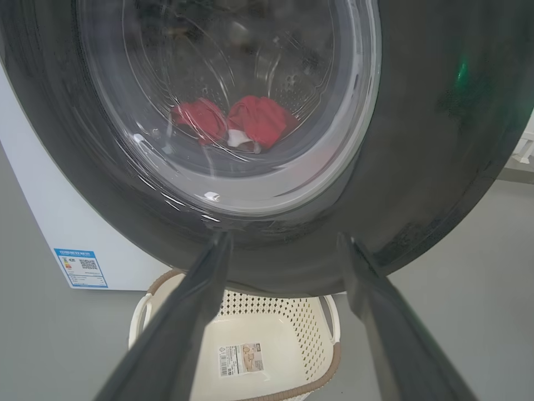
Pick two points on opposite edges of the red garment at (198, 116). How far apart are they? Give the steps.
Actual size ~ 8.1 cm
Endpoints: (183, 103), (223, 137)
Size in pixels = sqrt((223 - 183)**2 + (137 - 103)**2) = 52 px
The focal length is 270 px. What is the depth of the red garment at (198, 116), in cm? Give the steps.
Distance = focal length * actual size / size in pixels = 270 * 8.1 / 52 = 42.1 cm
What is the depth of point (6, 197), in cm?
75.6
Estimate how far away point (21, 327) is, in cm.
49.8
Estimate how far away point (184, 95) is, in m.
0.425
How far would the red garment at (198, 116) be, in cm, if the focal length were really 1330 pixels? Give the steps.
Distance = focal length * actual size / size in pixels = 1330 * 8.1 / 52 = 207.2 cm
